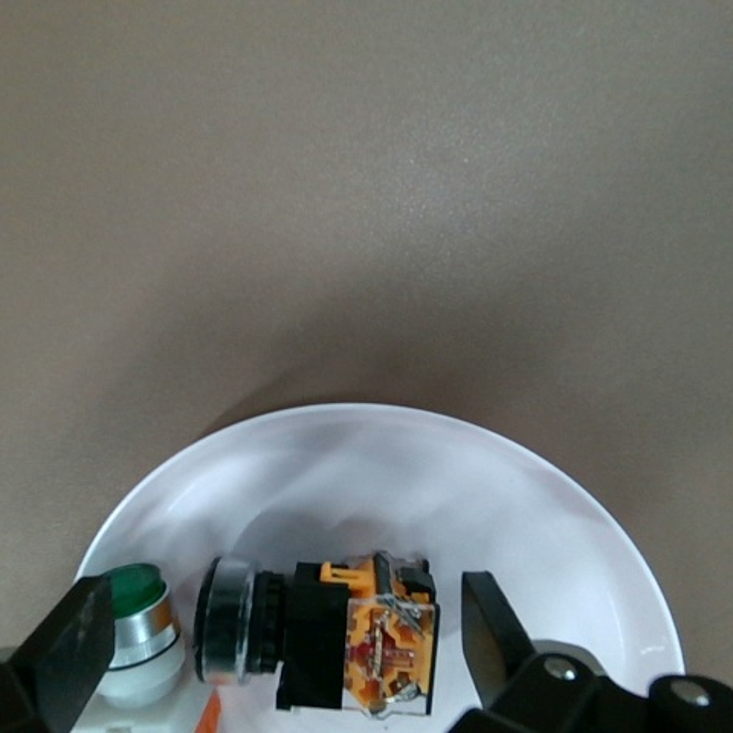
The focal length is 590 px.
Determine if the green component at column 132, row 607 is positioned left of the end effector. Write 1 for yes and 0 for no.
1
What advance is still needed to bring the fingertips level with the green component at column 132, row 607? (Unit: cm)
approx. 0.5 centimeters
